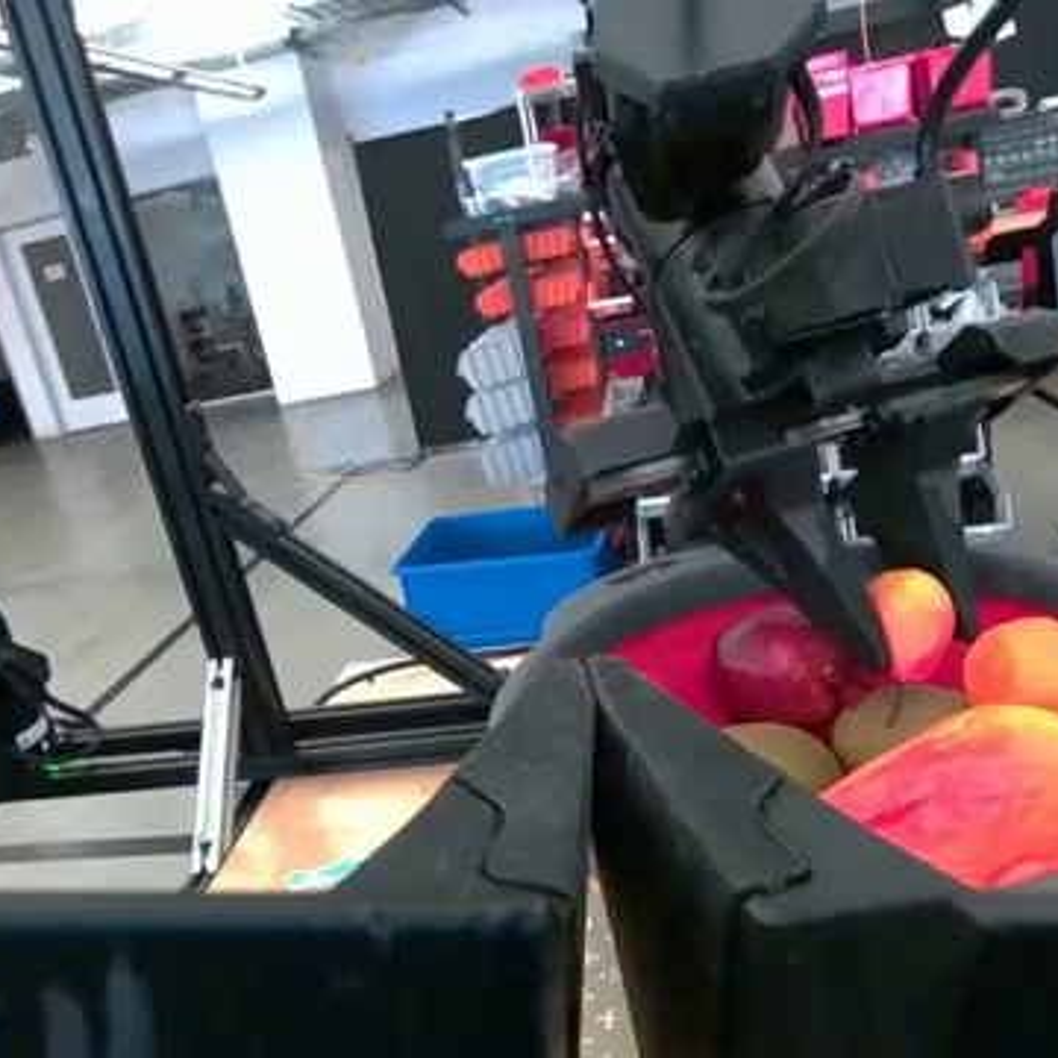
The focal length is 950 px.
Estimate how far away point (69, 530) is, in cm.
514.0
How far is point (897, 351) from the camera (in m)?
0.32
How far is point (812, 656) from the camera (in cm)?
31.6
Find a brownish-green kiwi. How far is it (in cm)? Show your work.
Pixel: (903, 706)
Opposite edges: (832, 748), (940, 687)
Size in pixels = sqrt((940 - 832)**2 + (748 - 687)**2) = 124 px
Real size ~ 3.8 cm
Distance = focal length * real size / size in pixels = 950 * 3.8 / 124 = 29.1 cm
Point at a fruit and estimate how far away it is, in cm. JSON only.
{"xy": [1047, 665], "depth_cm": 25.9}
